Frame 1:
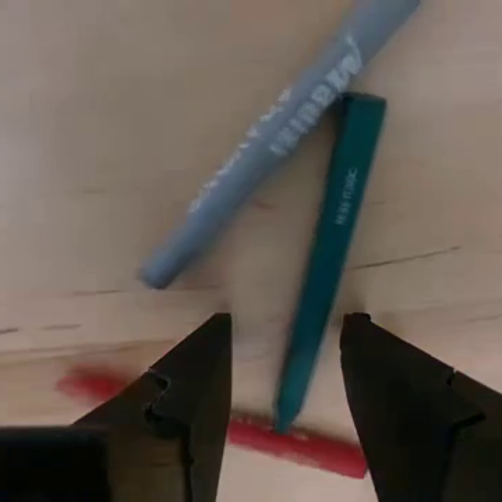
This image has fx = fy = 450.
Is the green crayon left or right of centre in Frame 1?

right

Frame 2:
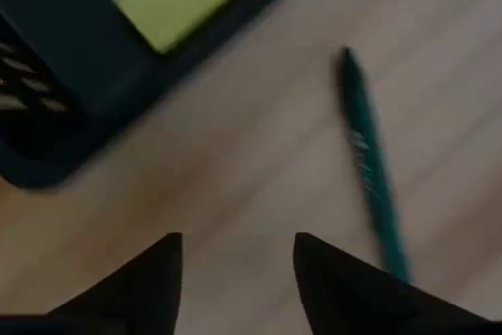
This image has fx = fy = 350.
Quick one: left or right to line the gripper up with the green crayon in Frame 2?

right

